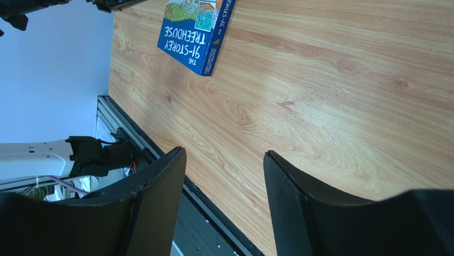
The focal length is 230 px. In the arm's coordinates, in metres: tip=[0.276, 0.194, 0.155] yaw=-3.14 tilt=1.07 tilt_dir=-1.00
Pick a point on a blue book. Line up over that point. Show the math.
Blue book: pixel (196, 18)
Spot straight below the gripper: (315, 137)
Error right in the image ~ -0.169 m
Error up in the image ~ 0.170 m
Image right, in the arm's axes = (cos(yaw), sin(yaw)) = (cos(-3.14), sin(-3.14)) = (-1.000, -0.002)
Image up, in the arm's axes = (-sin(yaw), cos(yaw)) = (0.002, -1.000)
Move = error right * image right + error up * image up = -0.169 * (-1.000, -0.002) + 0.170 * (0.002, -1.000) = (0.169, -0.170) m
Goal = tip + move = (0.276, 0.194) + (0.169, -0.170) = (0.445, 0.024) m
Distance to move = sqrt(0.169**2 + (-0.170)**2) = 0.240 m
Already lined up (within 0.02 m)? 0.240 >= 0.02, so no
